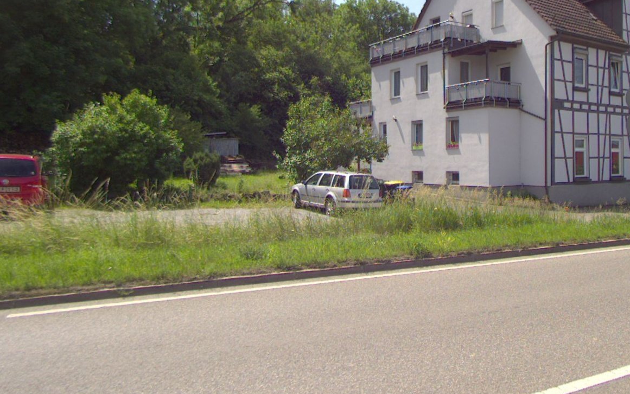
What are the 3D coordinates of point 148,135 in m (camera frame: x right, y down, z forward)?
(-5.79, -2.11, 19.40)

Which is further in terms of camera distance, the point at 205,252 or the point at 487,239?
the point at 487,239

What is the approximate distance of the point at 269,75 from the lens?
45.4 m

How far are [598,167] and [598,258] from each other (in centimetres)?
2095

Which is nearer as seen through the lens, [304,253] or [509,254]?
[304,253]

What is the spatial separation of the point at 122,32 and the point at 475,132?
23.2 meters

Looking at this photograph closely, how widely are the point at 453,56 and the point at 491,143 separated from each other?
203 inches

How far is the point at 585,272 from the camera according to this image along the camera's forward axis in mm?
7191

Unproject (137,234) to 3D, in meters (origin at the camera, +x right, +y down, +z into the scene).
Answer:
(-2.70, 0.53, 8.57)

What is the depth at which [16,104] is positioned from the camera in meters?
25.8

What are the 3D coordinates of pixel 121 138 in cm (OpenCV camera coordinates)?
(-661, -198, 1907)

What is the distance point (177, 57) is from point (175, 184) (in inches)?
965

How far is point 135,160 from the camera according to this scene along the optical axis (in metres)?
18.8

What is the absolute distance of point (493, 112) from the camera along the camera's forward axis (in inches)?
972

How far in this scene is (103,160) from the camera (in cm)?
1913

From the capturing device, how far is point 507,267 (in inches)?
297

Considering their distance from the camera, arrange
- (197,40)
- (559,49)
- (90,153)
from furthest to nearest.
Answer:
(197,40) → (559,49) → (90,153)

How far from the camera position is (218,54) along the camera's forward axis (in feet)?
176

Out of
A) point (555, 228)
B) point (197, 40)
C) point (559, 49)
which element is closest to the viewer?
point (555, 228)

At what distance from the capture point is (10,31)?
2533 centimetres

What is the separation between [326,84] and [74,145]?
38938 mm

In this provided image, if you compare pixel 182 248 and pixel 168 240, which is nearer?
pixel 182 248

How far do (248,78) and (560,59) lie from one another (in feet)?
92.0
